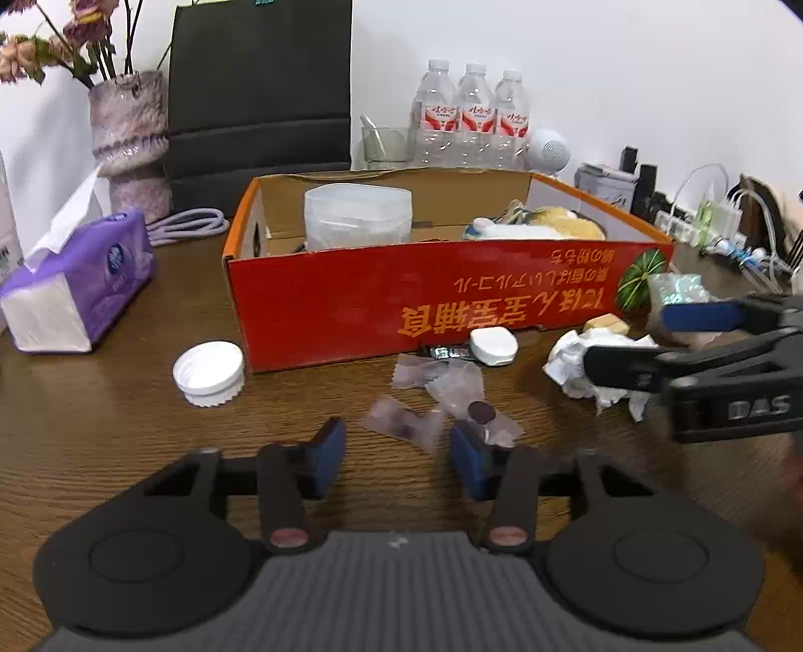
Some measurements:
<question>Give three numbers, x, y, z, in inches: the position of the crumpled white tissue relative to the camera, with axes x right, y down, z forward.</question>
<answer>[3.4, 0.5, 6.8]</answer>
